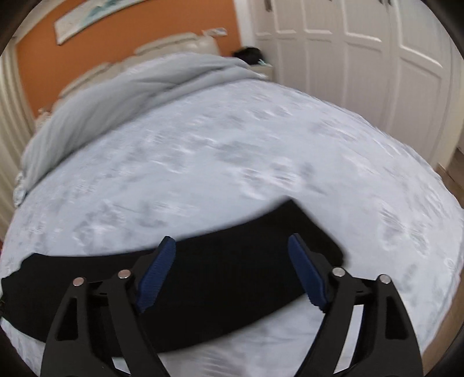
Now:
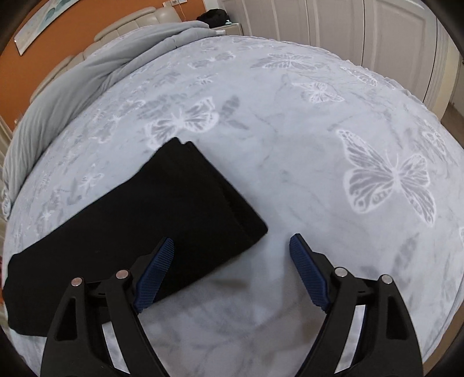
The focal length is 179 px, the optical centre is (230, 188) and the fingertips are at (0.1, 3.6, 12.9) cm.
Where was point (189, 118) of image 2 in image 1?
[273, 174]
